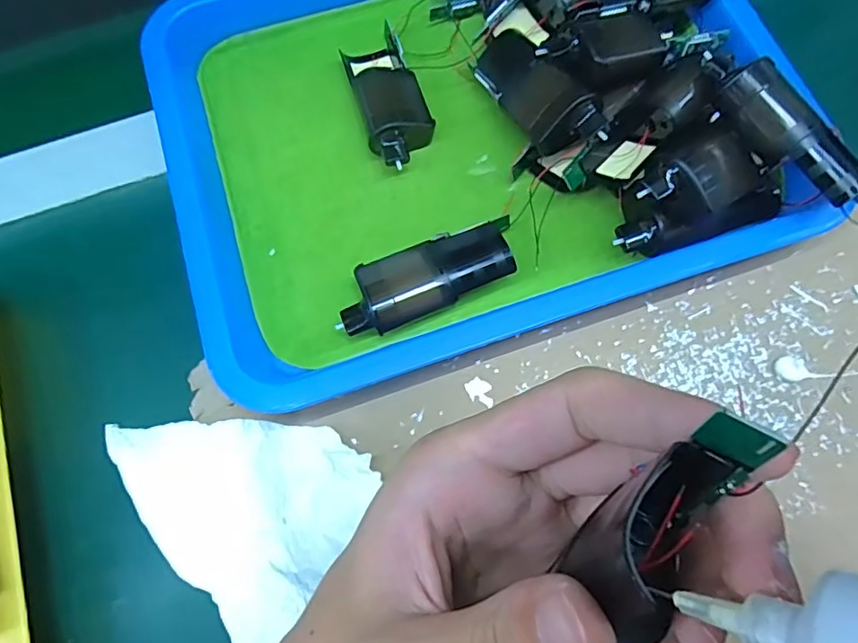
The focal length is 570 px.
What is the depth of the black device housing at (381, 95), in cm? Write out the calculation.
Edge pixels: (350, 55), (400, 170)
Actual span ≈ 7.2 cm
Span in pixels = √((400 − 350)² + (170 − 55)²) = 125 px
Distance from the camera = focal length × actual span ÷ span in pixels = 570 × 7.2 ÷ 125 = 32.8 cm
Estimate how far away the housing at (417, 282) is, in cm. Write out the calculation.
Edge pixels: (339, 313), (512, 251)
Actual span ≈ 9.3 cm
Span in pixels = √((512 − 339)² + (313 − 251)²) = 184 px
Distance from the camera = focal length × actual span ÷ span in pixels = 570 × 9.3 ÷ 184 = 28.8 cm
